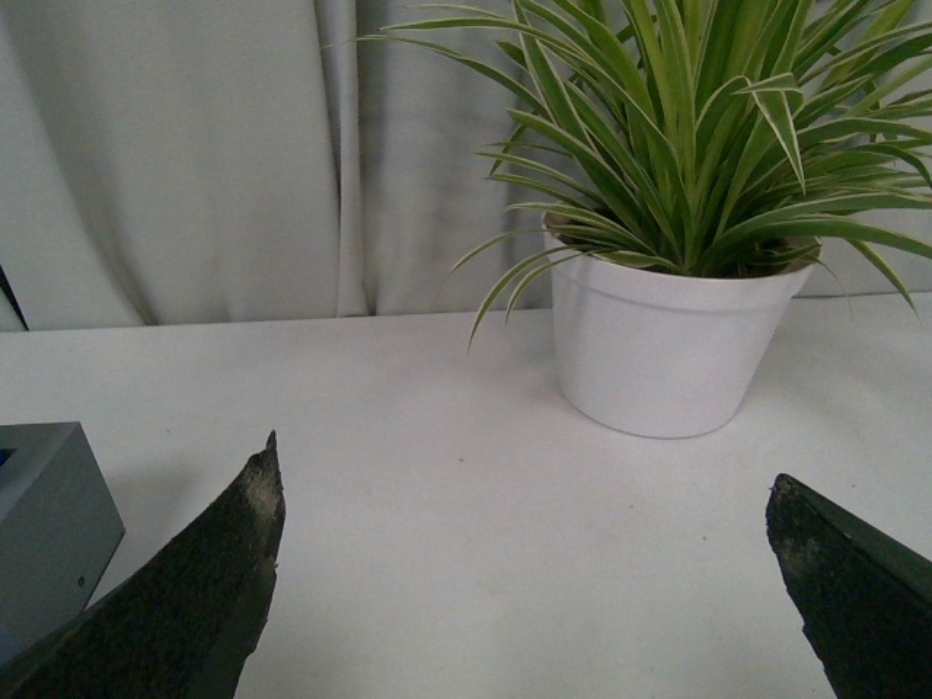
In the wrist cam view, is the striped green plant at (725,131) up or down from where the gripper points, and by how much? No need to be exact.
up 19 millimetres
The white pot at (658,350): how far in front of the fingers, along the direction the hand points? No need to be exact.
241 millimetres
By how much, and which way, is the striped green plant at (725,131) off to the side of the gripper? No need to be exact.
right 130 millimetres
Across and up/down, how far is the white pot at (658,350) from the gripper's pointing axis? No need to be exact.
right 112 millimetres and down 109 millimetres
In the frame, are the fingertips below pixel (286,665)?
no
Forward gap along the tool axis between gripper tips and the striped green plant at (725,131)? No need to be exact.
253 millimetres
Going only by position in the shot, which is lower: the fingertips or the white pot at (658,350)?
the fingertips
